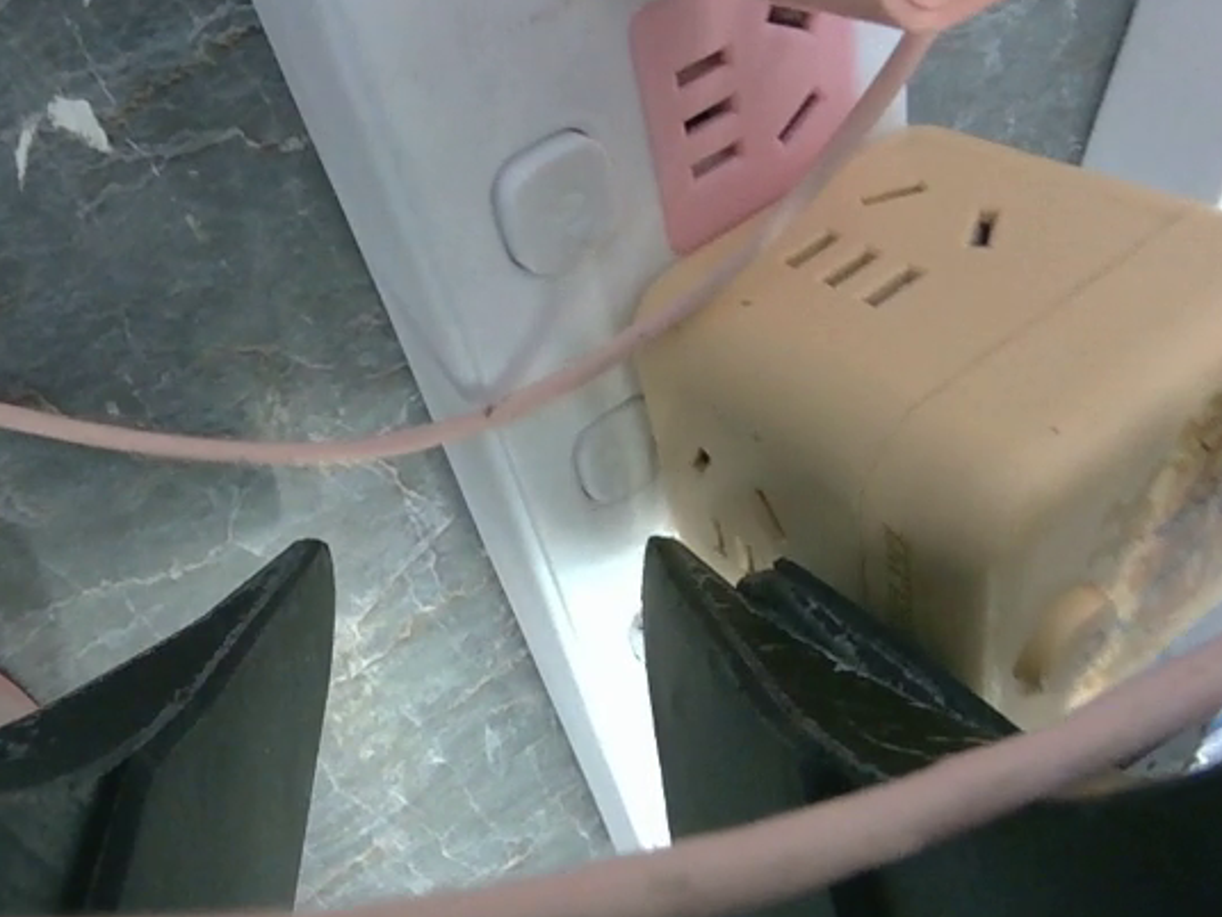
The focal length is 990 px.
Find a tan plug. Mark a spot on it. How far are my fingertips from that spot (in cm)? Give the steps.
Where the fingertips would meet: at (484, 562), depth ~ 14.9 cm
Tan plug: at (981, 400), depth ~ 9.5 cm
Ahead = object depth - fingertip depth = 9.5 - 14.9 = -5.4 cm
Right of the fingertips ~ 4.9 cm
Down from the fingertips ~ -2.2 cm
Total distance = sqrt(ahead**2 + right**2 + down**2) = sqrt((-5.4)**2 + 4.9**2 + (-2.2)**2) = 7.6 cm
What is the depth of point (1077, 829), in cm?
4.2
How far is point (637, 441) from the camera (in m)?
0.14
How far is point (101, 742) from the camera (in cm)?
7.6
